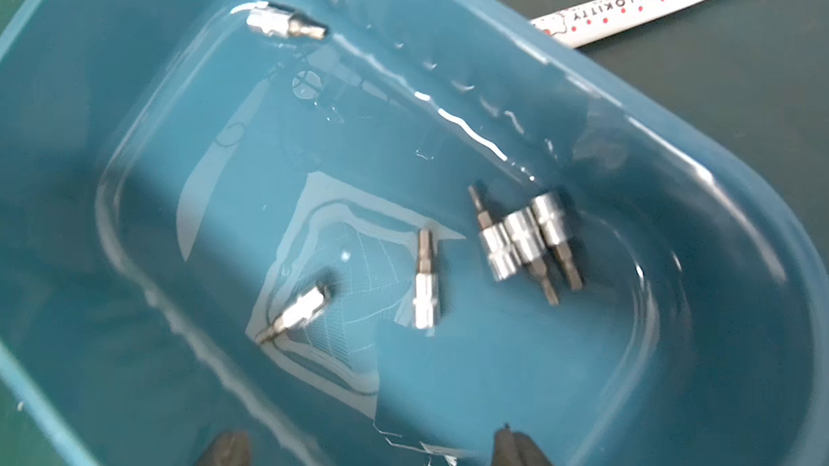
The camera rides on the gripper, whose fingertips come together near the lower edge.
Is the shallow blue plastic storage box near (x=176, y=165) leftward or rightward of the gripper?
left
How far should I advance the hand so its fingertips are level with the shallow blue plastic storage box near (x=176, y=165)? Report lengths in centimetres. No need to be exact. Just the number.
13
